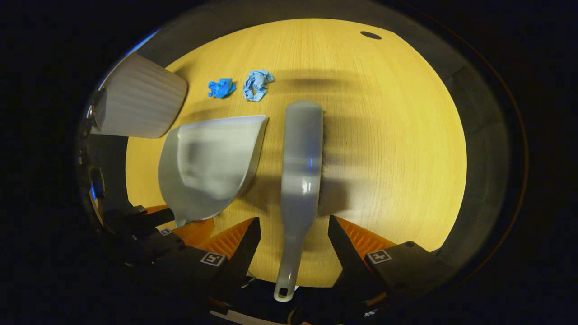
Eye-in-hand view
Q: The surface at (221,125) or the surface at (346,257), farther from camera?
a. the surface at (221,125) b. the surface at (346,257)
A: a. the surface at (221,125)
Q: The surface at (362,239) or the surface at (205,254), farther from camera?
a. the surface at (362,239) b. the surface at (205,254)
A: a. the surface at (362,239)
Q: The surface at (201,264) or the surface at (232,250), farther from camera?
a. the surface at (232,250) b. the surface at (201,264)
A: a. the surface at (232,250)
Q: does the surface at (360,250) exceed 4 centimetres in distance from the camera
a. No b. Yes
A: b. Yes
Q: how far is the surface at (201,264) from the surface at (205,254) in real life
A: 1.0 centimetres
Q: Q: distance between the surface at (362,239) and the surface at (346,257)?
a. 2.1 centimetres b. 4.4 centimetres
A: a. 2.1 centimetres
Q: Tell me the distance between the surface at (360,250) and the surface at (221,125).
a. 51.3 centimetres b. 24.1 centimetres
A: b. 24.1 centimetres
